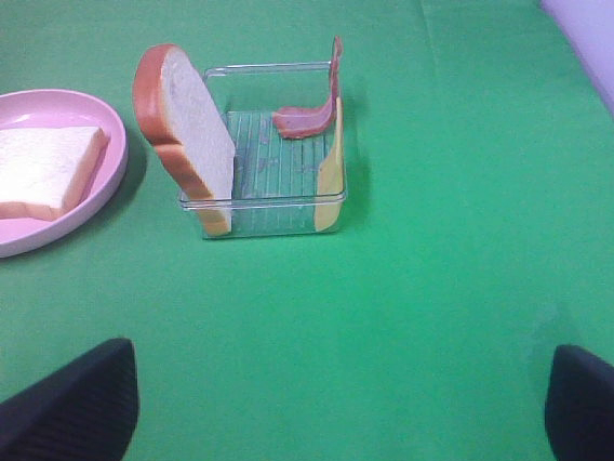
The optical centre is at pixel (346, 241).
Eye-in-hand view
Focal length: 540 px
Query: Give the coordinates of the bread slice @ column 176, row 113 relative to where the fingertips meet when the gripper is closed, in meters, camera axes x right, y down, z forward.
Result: -0.122, -0.123, 0.269
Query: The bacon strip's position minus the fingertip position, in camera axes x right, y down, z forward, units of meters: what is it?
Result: -0.050, -0.150, 0.420
